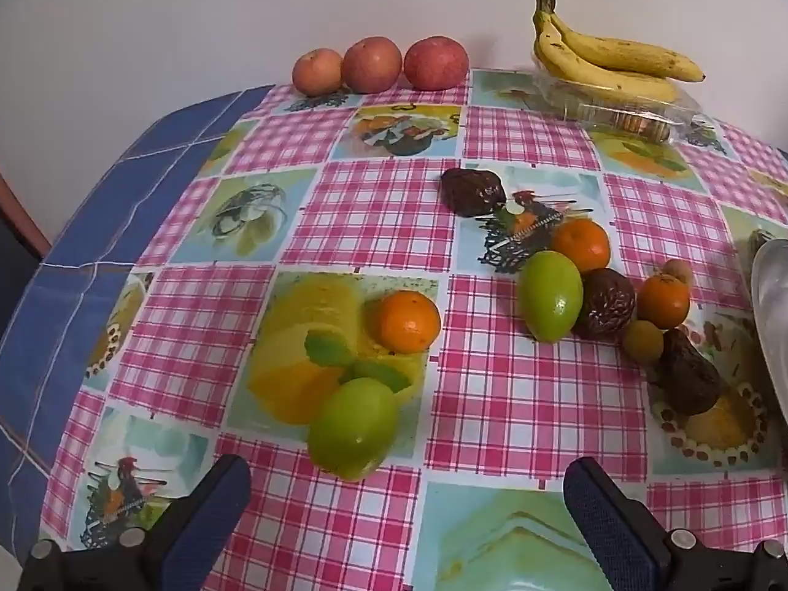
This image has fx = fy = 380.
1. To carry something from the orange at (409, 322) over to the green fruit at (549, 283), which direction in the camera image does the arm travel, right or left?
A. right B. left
A
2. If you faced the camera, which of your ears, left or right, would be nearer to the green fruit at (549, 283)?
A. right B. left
B
